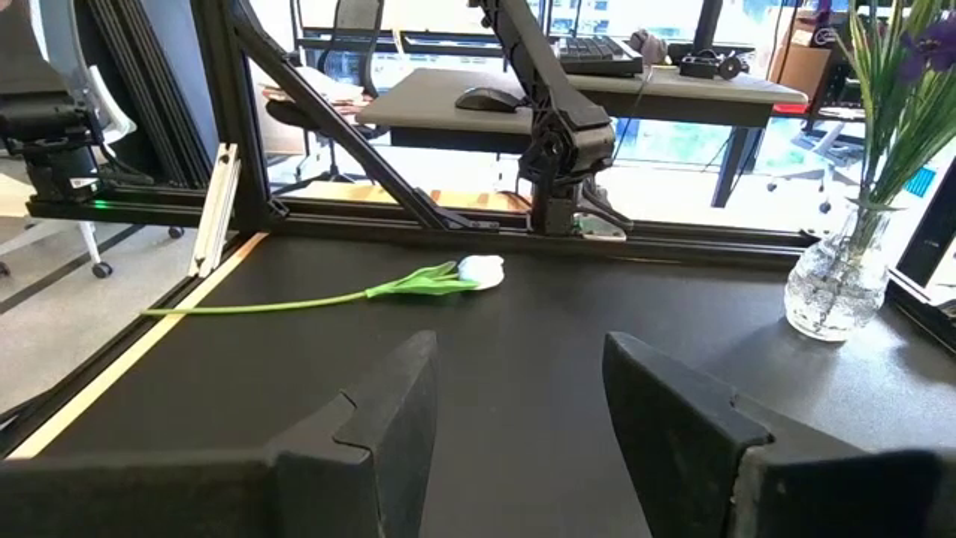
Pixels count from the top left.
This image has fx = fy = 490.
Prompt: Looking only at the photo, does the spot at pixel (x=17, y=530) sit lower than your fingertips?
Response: Yes.

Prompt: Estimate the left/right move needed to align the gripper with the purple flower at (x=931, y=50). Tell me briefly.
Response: Approximately 289 mm right.

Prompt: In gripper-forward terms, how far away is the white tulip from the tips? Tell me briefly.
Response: Approximately 370 mm.

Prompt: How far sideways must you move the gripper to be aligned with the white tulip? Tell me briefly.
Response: Around 18 mm left.

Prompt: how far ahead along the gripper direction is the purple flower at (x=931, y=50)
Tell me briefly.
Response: About 262 mm along the axis.

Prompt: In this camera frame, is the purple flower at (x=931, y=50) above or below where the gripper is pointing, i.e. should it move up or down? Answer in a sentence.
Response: Head up to aim at the purple flower at (x=931, y=50).

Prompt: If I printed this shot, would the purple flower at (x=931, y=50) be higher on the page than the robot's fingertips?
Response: Yes.

